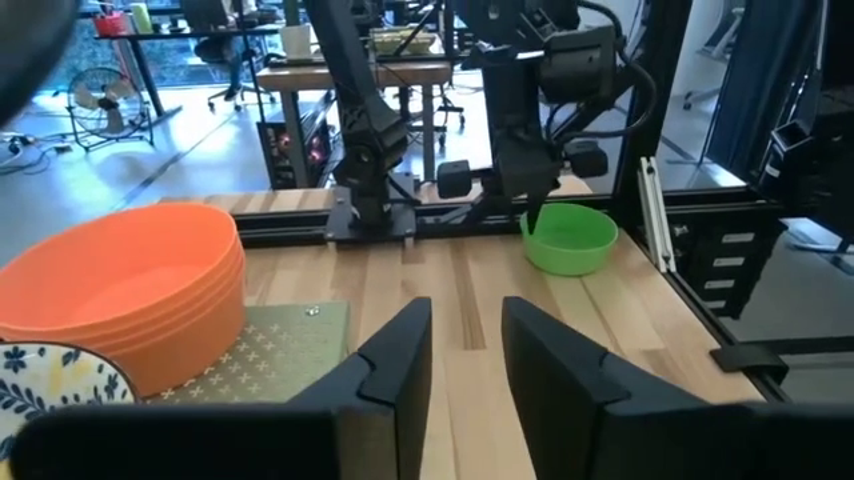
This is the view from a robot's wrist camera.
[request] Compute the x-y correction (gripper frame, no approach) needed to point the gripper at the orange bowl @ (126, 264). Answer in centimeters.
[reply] left by 20, then down by 5
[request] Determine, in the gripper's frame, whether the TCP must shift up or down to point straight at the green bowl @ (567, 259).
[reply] down
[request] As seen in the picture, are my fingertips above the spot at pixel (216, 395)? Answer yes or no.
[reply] yes
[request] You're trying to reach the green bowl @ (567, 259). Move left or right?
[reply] right
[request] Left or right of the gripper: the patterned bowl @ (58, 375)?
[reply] left
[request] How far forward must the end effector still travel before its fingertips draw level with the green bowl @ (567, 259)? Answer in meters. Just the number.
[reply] 0.38
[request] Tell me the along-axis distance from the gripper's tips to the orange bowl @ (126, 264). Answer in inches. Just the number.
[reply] 6
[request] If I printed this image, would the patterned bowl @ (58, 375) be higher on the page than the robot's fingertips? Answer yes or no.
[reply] no
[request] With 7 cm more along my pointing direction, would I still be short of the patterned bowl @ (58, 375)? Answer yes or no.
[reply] no
